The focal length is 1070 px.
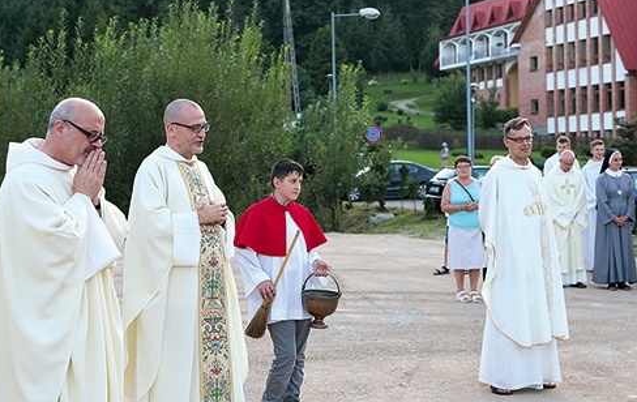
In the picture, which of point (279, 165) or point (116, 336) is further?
point (279, 165)

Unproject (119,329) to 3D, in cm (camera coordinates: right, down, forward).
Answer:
(-107, 69, 579)

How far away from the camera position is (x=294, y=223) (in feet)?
25.4

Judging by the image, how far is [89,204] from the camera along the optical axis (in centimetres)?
558

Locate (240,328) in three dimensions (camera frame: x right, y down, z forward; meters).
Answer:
(-0.50, 0.82, 6.95)

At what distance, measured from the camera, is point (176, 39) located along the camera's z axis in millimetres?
30518

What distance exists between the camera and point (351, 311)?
553 inches

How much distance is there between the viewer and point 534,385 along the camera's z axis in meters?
9.10

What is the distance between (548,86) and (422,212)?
36.4m

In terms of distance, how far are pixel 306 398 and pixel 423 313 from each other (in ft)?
16.6

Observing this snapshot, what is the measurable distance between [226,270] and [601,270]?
11.1m

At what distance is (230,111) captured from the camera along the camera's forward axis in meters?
30.0

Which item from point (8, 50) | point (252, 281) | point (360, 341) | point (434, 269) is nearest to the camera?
point (252, 281)

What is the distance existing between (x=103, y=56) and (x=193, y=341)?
25137mm

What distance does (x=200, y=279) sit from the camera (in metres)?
6.75

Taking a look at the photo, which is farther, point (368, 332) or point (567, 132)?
point (567, 132)

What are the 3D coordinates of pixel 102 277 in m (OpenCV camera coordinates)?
(-1.14, 0.40, 5.68)

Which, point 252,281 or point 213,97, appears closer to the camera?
point 252,281

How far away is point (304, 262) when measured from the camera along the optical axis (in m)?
7.77

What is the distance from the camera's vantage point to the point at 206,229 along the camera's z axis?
686 cm

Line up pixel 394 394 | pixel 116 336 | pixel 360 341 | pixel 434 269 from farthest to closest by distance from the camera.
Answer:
1. pixel 434 269
2. pixel 360 341
3. pixel 394 394
4. pixel 116 336

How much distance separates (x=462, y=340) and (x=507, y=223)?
278 centimetres

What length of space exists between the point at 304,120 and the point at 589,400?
2657 cm
